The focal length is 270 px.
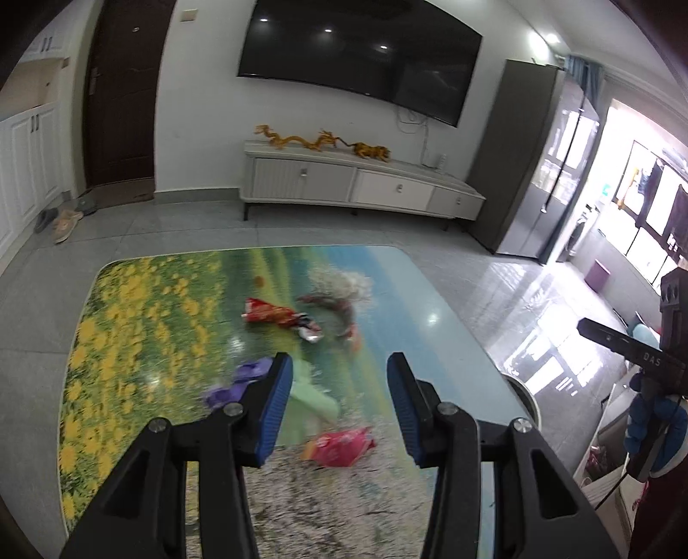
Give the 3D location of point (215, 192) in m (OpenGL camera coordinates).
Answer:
(-0.811, 0.633, -1.498)

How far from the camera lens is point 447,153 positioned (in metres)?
1.821

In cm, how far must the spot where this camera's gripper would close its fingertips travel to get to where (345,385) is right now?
16.3

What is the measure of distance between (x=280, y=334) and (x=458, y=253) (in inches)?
68.66

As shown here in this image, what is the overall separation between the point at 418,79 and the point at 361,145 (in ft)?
2.144

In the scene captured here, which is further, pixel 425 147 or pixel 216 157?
pixel 425 147

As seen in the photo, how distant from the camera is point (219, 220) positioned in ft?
4.469

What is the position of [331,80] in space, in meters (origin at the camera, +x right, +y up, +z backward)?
(-0.051, 1.224, -1.188)

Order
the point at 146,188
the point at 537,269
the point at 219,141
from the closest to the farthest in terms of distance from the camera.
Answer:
the point at 219,141
the point at 146,188
the point at 537,269

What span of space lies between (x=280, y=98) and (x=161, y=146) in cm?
78.2

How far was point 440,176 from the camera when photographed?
178.2cm

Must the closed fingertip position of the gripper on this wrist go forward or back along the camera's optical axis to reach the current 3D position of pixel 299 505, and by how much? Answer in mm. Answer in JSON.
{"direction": "forward", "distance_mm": 40}

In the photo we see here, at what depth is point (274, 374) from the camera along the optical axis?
0.099 metres

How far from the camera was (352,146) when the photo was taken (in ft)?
4.996

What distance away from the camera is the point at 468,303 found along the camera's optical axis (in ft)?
4.261

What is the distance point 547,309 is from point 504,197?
94.0 centimetres

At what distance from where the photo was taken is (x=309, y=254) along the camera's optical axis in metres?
0.449

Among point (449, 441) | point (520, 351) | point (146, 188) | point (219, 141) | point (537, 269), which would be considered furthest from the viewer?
point (537, 269)

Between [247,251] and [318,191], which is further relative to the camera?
[318,191]

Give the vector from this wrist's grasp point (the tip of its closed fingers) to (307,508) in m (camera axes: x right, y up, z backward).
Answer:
(-0.029, -0.154, -0.038)

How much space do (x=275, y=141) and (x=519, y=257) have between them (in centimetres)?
232.7

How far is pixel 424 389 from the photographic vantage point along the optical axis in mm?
89

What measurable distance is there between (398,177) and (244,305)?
4.942 feet

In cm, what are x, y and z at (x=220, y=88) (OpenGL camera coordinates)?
(-68.2, 114.4, -105.6)

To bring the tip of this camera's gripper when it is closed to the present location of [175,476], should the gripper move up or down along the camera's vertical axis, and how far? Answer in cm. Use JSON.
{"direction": "down", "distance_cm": 2.0}

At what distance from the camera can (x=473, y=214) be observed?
6.434 ft
